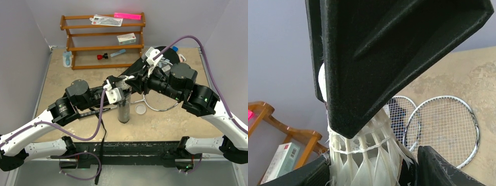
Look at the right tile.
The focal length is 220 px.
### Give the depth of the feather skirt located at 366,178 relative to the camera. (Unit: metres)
0.109 m.

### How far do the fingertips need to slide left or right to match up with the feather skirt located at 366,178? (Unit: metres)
Left by 0.007 m.

